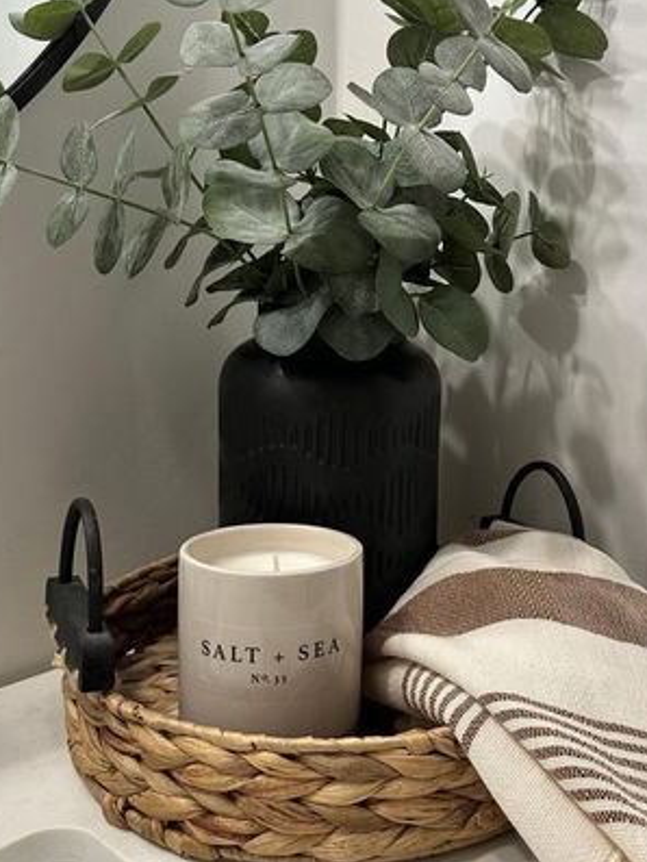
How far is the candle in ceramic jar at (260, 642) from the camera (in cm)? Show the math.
Edge pixels: (270, 523), (270, 735)
True span ≈ 10.4 cm
Apparent span = 735 - 523 = 212 px
Focal length ≈ 1120 px
Depth = focal length × true span / apparent span = 1120 × 10.4 / 212 = 54.9 cm
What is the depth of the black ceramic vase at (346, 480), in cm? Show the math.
Edge pixels: (369, 360), (369, 629)
True span ≈ 15.1 cm
Apparent span = 629 - 360 = 269 px
Depth = focal length × true span / apparent span = 1120 × 15.1 / 269 = 62.9 cm
